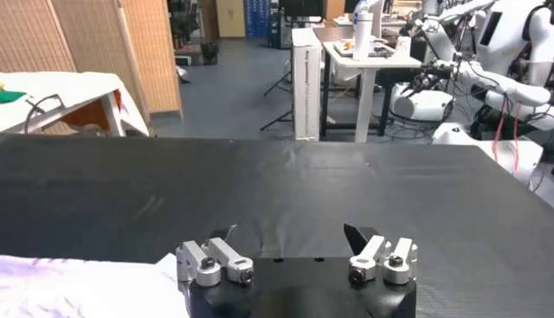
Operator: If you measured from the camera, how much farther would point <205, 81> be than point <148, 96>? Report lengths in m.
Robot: About 1.48 m.
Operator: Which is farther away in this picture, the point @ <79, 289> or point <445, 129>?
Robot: Point <445, 129>.
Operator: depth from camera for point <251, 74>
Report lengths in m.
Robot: About 4.26 m.
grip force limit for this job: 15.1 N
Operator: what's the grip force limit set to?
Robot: 15.1 N
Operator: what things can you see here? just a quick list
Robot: black table, pale cloth, metal gripper fingers, white robots, folding screen
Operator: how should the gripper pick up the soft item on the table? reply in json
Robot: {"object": "pale cloth", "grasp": "pinch an edge or fold", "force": "gentle", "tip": "lift slowly so it doesn't snag"}
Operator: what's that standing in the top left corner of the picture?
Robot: it's a tan folding screen or partition.
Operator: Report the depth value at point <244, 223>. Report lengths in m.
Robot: About 0.41 m.
